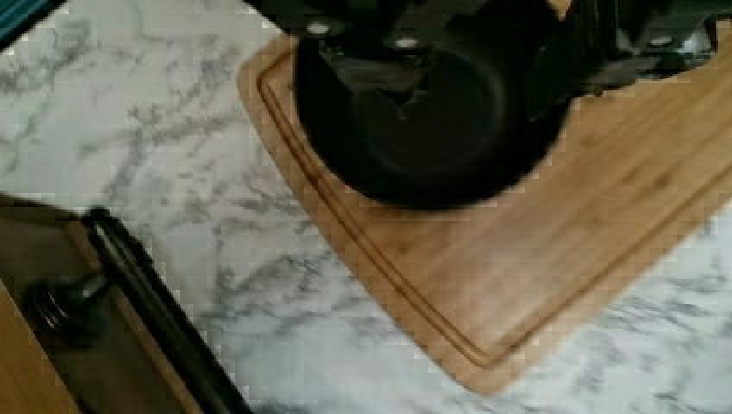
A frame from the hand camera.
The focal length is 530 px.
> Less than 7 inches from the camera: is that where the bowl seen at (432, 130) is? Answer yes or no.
no
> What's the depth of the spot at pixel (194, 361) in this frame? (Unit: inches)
12.1 inches
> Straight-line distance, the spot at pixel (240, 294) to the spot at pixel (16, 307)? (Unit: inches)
5.8 inches
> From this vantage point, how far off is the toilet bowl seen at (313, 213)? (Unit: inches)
No toilet bowl in view, so I can't say.
